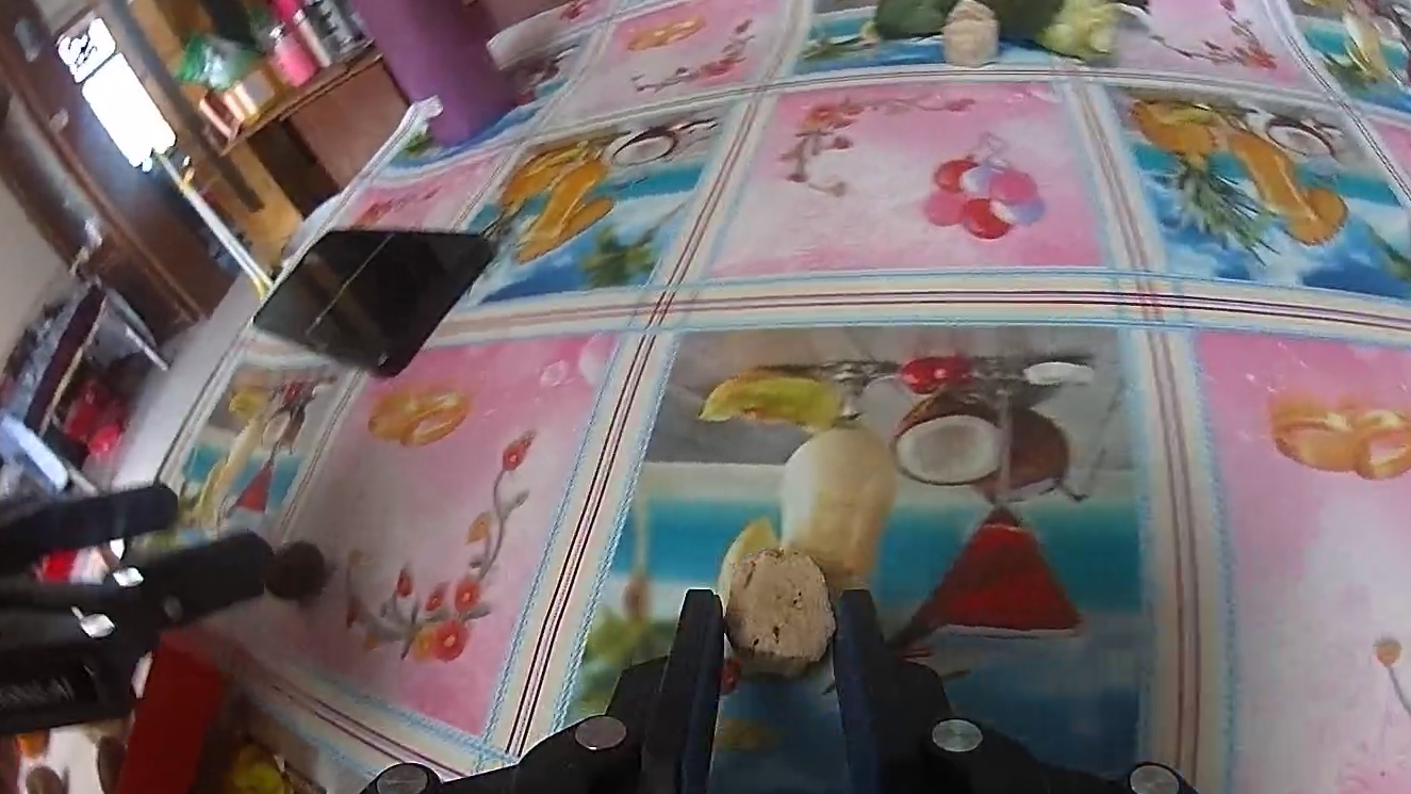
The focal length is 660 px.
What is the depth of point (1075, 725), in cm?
10.9
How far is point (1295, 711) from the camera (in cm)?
9.3
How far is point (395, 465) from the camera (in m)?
0.202
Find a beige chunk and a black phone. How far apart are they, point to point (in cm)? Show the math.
Beige chunk: pixel (777, 593), depth ≈ 12.5 cm
Black phone: pixel (363, 298), depth ≈ 25.5 cm
Offset in the image plane ≈ 21.1 cm
Depth offset = 25.5 − 12.5 = 13.0 cm
Distance = √(offset in the image plane² + depth offset²) = √(21.1² + 13.0²) = 24.8 cm
